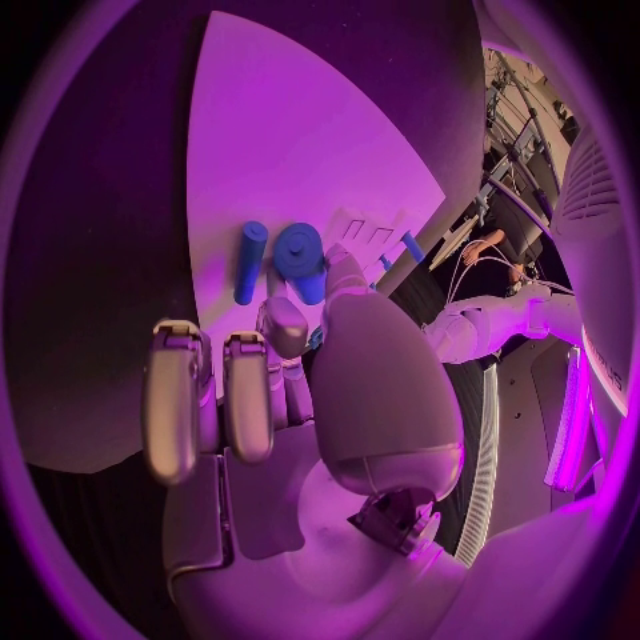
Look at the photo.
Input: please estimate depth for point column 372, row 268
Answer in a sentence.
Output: The range from the camera to point column 372, row 268 is 0.283 metres.
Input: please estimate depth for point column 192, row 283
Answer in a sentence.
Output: The range from the camera to point column 192, row 283 is 0.097 metres.
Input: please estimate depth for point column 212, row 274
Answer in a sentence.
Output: The range from the camera to point column 212, row 274 is 0.102 metres.
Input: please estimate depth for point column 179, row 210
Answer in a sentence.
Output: The range from the camera to point column 179, row 210 is 0.065 metres.
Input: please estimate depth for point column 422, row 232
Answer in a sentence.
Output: The range from the camera to point column 422, row 232 is 0.346 metres.
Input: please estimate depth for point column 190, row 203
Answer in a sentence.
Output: The range from the camera to point column 190, row 203 is 0.064 metres.
